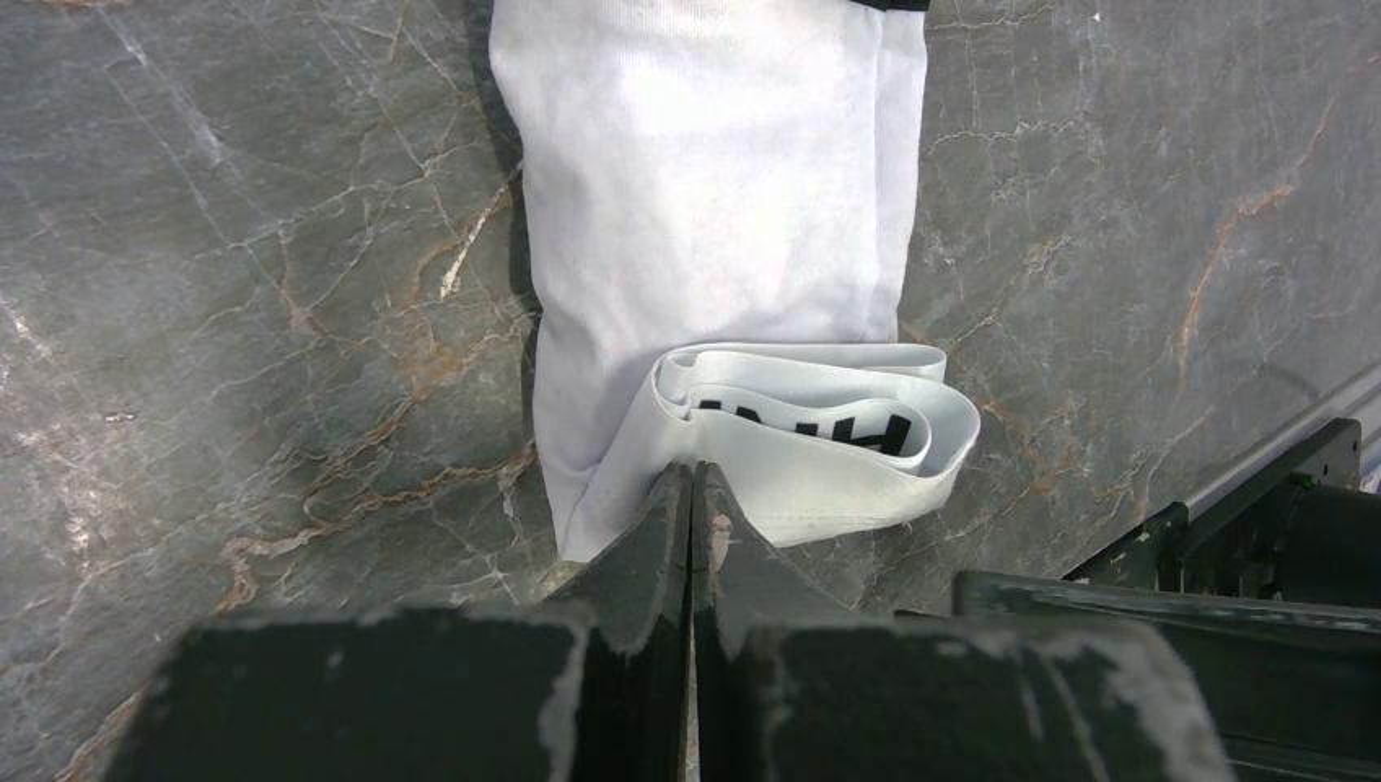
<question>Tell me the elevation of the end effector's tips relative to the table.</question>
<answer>0.017 metres</answer>
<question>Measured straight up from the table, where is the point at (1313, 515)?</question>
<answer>0.026 metres</answer>
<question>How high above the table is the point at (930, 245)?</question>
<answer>0.000 metres</answer>
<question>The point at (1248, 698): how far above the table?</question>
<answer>0.095 metres</answer>
